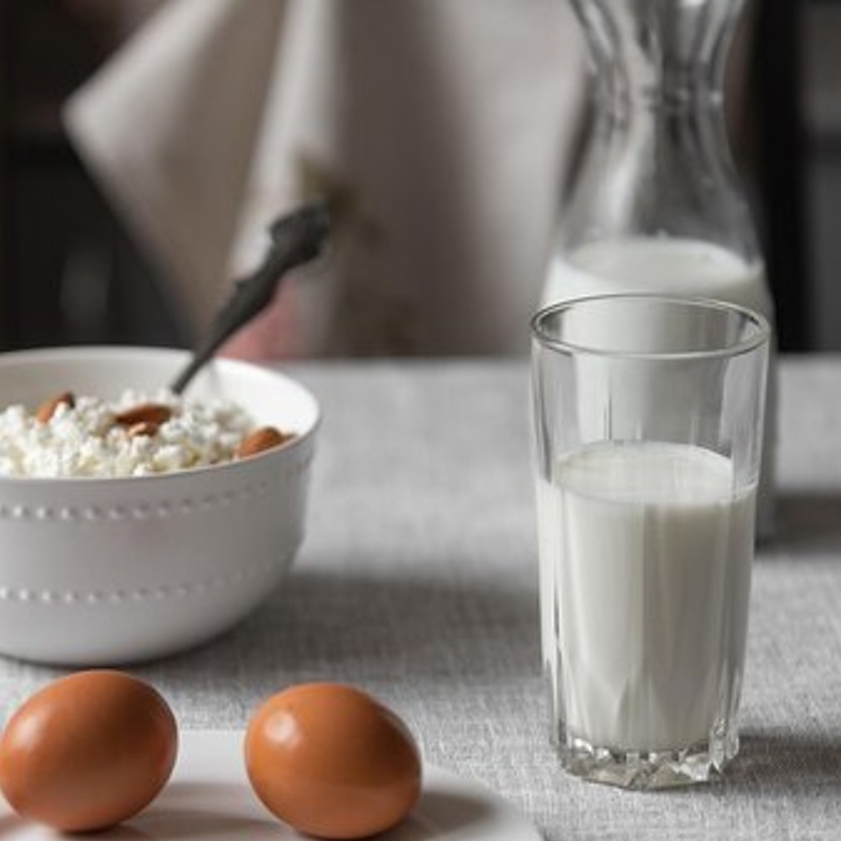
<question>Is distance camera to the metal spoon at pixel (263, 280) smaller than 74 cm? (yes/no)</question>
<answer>no</answer>
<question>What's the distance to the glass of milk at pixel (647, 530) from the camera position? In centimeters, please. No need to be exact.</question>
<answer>~100 cm</answer>
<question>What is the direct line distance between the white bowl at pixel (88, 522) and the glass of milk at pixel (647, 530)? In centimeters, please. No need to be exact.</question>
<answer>~20 cm</answer>
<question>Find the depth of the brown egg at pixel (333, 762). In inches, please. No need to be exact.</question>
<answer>~38 in</answer>
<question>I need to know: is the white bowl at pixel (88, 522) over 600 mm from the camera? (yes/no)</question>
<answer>yes</answer>
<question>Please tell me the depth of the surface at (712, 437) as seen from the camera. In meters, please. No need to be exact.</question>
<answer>~1.01 m</answer>
